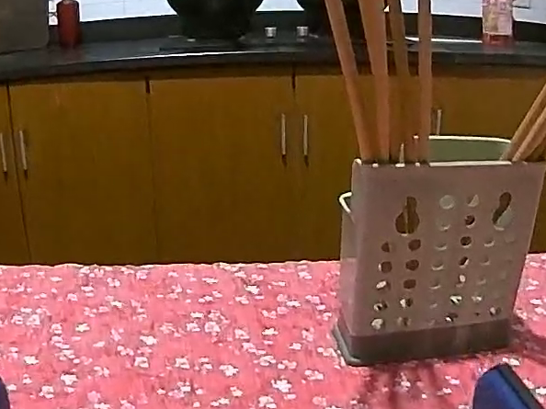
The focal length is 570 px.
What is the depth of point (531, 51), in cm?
154.3
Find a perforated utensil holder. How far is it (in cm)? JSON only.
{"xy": [437, 238], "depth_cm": 34.5}
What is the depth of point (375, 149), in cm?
32.2
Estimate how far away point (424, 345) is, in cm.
37.7
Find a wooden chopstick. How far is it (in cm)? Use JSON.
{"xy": [345, 51], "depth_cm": 28.0}
